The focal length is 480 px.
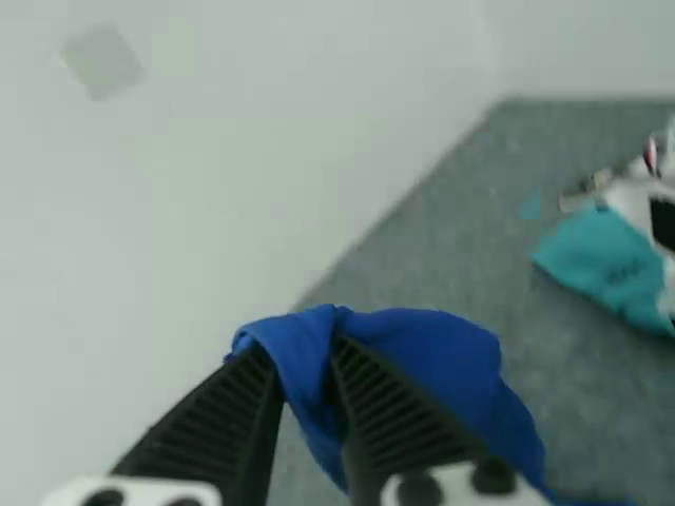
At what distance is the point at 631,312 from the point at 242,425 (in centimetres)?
41.1

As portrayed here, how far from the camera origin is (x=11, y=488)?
0.464m

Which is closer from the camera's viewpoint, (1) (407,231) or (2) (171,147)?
(2) (171,147)

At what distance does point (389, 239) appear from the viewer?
2.138ft

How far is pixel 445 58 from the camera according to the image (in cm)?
70.8

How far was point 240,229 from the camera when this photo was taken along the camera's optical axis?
0.557m

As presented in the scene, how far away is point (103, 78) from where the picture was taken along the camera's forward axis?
435 millimetres

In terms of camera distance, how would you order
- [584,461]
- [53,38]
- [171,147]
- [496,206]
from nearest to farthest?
[584,461] → [53,38] → [171,147] → [496,206]

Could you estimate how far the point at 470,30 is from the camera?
725 millimetres

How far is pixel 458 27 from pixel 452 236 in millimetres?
333

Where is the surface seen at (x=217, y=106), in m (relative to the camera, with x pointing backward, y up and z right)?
(-0.506, 0.156, -0.125)

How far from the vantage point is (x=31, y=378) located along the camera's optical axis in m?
0.454

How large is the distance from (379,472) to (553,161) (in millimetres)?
630

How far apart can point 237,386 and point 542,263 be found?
0.434 meters

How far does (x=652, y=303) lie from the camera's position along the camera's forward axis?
1.309 feet

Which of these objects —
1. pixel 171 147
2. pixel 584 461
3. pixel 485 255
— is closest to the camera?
pixel 584 461

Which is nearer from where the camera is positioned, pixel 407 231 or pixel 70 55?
pixel 70 55

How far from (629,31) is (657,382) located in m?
0.473

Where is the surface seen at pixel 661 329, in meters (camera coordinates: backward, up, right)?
(-0.385, -0.061, 0.263)

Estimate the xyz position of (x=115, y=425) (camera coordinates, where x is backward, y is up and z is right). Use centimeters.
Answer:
(-51.5, -18.4, -23.7)

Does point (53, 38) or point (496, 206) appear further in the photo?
point (496, 206)

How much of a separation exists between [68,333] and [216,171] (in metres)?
0.220

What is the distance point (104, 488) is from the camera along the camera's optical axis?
0.238ft
